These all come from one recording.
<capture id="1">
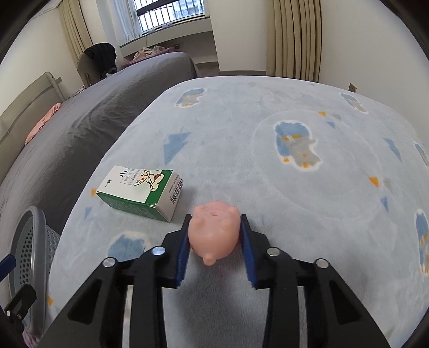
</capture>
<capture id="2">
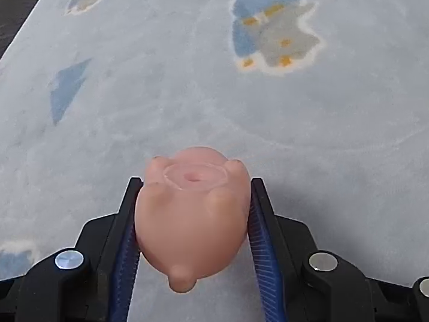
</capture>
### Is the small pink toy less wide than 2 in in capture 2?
Yes

